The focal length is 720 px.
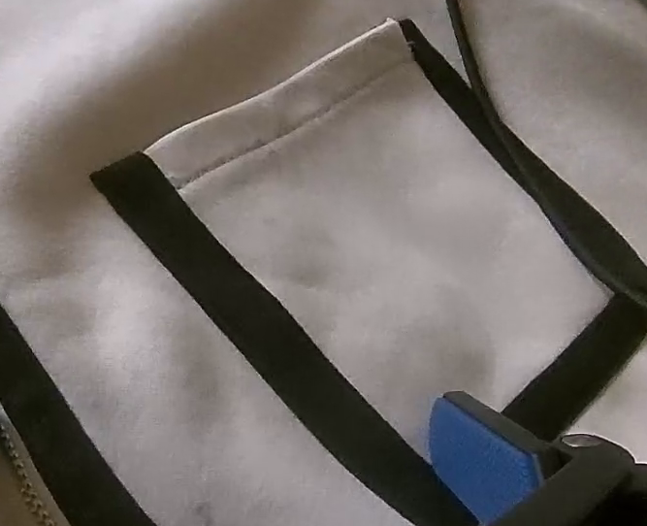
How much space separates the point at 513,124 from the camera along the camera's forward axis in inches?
8.48

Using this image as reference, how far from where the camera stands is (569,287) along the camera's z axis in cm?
18.8

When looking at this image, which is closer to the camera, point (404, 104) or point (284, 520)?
point (284, 520)

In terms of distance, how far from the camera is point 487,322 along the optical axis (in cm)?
17.6

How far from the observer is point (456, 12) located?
0.228 m

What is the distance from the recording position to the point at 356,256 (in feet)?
0.579

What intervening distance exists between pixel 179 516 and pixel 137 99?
0.106 metres

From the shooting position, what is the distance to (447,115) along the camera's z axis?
0.691 ft

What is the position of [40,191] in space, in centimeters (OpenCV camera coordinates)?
(-6.6, -1.7, 16.1)

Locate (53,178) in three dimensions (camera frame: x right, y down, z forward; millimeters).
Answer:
(-64, -20, 164)

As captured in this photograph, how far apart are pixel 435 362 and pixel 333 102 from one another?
80mm

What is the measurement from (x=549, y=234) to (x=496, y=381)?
0.051 metres

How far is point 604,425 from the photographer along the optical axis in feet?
0.552

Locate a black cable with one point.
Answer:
(452, 2)

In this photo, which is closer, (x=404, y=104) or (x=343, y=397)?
(x=343, y=397)

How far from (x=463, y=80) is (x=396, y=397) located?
10.9cm

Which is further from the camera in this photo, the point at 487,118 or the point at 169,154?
the point at 487,118

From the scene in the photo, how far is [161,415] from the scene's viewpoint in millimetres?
143
